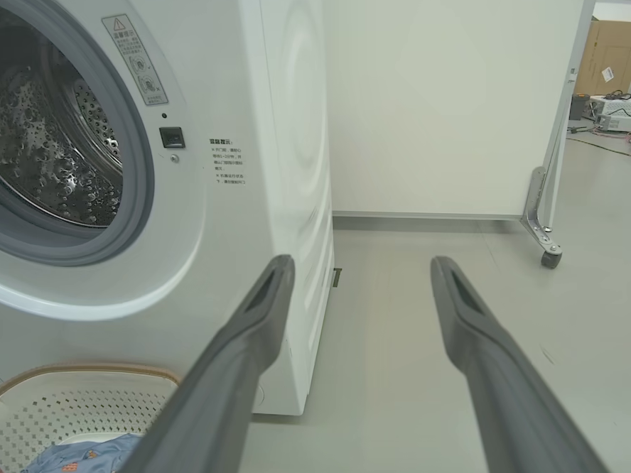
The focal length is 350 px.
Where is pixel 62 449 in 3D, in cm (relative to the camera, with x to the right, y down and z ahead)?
(-38.9, 32.7, 53.7)

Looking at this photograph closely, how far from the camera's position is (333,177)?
42.32 inches

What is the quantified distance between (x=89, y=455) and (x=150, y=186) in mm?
424

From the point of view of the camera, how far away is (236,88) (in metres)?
0.32

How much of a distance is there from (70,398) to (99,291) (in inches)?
8.29

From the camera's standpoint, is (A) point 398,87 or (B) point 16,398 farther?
(A) point 398,87

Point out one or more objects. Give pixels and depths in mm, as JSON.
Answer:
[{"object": "cardboard box", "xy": [608, 46], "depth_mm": 2688}]

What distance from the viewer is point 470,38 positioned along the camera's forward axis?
865mm

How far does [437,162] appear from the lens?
1015 millimetres

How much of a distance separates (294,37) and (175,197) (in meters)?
0.25

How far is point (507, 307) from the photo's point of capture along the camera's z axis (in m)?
0.79

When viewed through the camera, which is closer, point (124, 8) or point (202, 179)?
point (124, 8)

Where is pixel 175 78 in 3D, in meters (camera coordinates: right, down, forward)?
(-0.121, -0.137, 0.325)

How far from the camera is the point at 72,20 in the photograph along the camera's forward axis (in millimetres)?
306

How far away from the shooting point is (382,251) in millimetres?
1070

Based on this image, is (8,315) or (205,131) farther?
(8,315)

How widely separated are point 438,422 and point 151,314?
1.553 feet

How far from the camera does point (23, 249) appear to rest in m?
0.45
